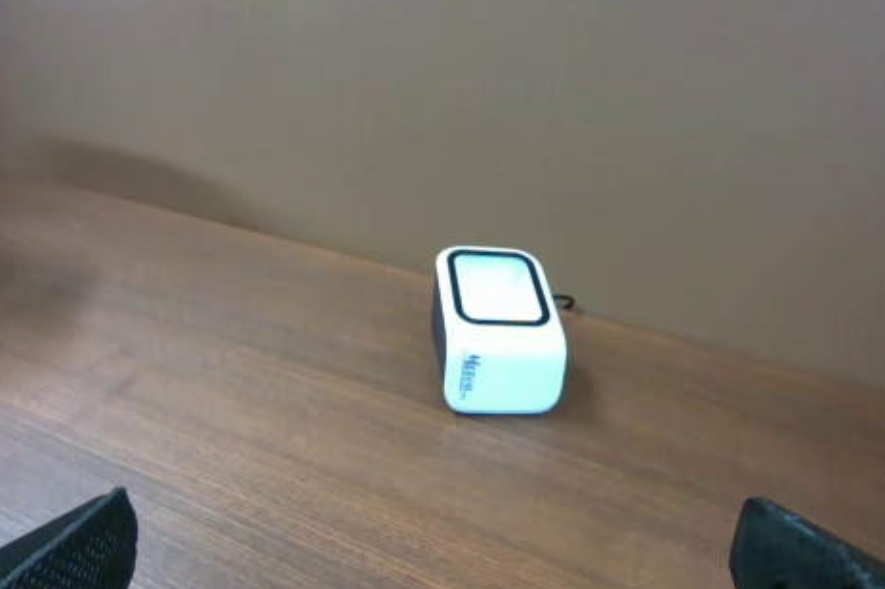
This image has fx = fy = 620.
Lateral offset, tool tip to the white box-shaped barcode scanner?
4.4 cm right

Tell me the along-axis distance from the gripper's tips to the white box-shaped barcode scanner.
32.6 cm

